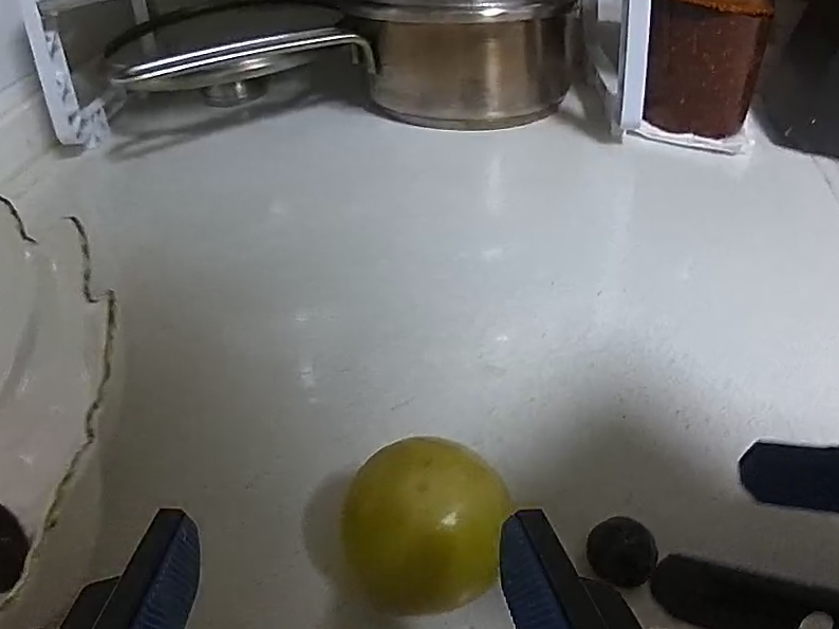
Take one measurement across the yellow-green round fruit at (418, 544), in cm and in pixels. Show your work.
Real span ≈ 4.8 cm
Edge pixels: (403, 615), (443, 439)
Span in the image = √((443 − 403)² + (615 − 439)²) = 180 px
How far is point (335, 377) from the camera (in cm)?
25.0
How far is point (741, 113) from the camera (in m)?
0.37
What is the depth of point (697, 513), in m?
0.19
